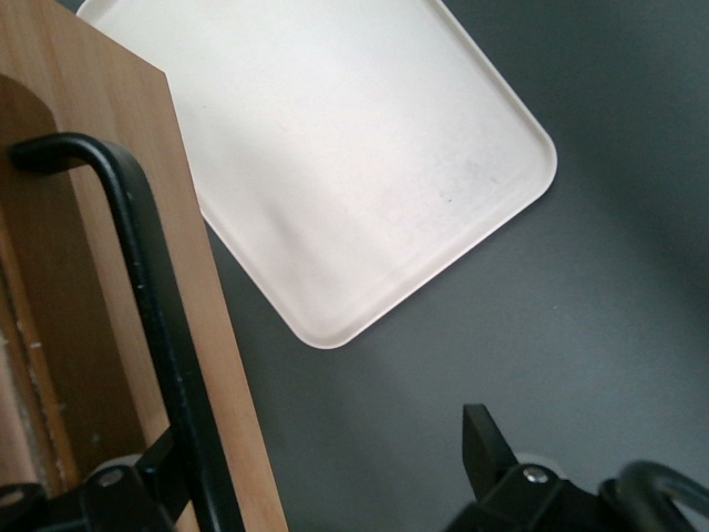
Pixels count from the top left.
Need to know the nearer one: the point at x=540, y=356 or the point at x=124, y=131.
the point at x=124, y=131
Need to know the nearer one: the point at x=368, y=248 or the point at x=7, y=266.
the point at x=7, y=266
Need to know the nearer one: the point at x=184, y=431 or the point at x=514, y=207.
the point at x=184, y=431
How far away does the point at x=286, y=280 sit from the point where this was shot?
391 millimetres
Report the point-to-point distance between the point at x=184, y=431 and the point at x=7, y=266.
62 millimetres
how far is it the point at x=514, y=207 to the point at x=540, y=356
131 millimetres
